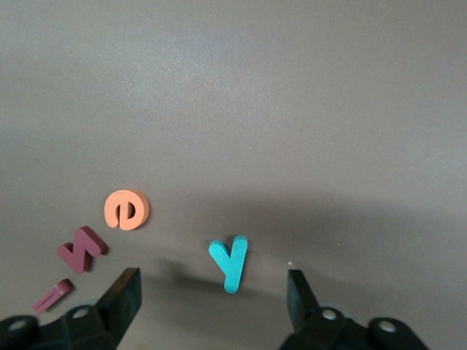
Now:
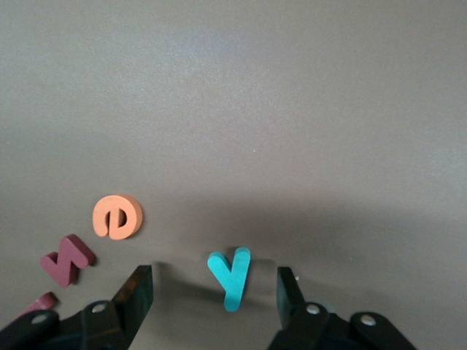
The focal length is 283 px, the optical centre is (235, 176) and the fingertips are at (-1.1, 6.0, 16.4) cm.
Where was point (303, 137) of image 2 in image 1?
[294, 135]
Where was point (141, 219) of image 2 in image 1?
[148, 212]
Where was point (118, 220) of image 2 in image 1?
[127, 212]
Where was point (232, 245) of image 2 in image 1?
[231, 234]
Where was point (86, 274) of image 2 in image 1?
[98, 262]
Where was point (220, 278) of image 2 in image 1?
[220, 264]
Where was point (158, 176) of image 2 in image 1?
[163, 172]
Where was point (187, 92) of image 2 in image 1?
[188, 95]
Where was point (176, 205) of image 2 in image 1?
[179, 199]
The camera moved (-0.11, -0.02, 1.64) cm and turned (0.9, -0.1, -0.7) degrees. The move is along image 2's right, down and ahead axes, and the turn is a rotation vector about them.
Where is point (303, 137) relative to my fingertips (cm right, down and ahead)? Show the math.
Same point in image 1: (294, 135)
Lens distortion: small
Corrected for the turn = (294, 135) rotated by (-0.9, 0.1, 0.7) degrees = (295, 140)
Disparity in x = 295 - 303 = -8 px, too small to triangulate
Depth ~ 15.4 cm
Right of the camera = (x - centre x) * depth / focal length = (303 - 235) * 15.4 / 283 = 3.7 cm
Down from the camera = (y - centre y) * depth / focal length = (137 - 176) * 15.4 / 283 = -2.1 cm
Offset = (right, down, depth) - fingertips = (3.7, -2.1, 15.4) - (-1.1, 6.0, 16.4) = (4.8, -8.1, -1.0) cm
Between the fingers? no
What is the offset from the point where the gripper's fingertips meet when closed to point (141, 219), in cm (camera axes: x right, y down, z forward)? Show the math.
Same point in image 1: (148, 212)
Lens distortion: small
Corrected for the turn = (148, 212) rotated by (-0.9, 0.1, 0.7) degrees = (148, 215)
Disparity in x = 148 - 141 = 7 px, too small to triangulate
Depth ~ 16.0 cm
Right of the camera = (x - centre x) * depth / focal length = (141 - 235) * 16.0 / 283 = -5.3 cm
Down from the camera = (y - centre y) * depth / focal length = (219 - 176) * 16.0 / 283 = 2.4 cm
Offset = (right, down, depth) - fingertips = (-5.3, 2.4, 16.0) - (-1.1, 6.0, 16.4) = (-4.2, -3.6, -0.4) cm
Between the fingers? no
